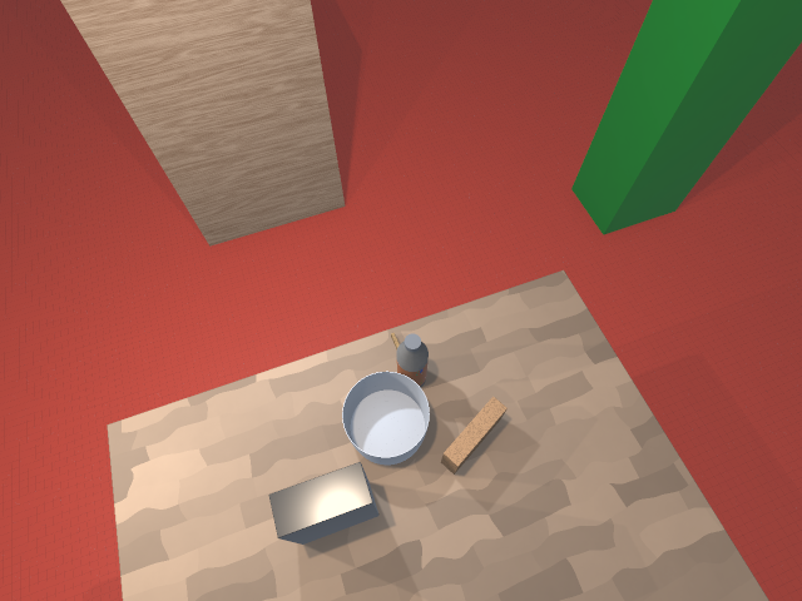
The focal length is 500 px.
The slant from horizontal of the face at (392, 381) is 87 degrees.
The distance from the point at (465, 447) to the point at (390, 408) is 18.7 cm.
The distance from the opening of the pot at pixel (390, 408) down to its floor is 9.4 cm.
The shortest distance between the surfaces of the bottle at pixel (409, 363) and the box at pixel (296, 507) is 19.5 cm.
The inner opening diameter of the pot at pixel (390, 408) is 15.7 cm.
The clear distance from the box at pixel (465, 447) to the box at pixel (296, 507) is 14.1 cm.
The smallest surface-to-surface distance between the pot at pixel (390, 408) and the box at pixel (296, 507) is 3.1 cm.
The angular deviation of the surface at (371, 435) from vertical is 90 degrees.
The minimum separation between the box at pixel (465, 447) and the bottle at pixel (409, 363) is 12.7 cm.
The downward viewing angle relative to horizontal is 62 degrees.
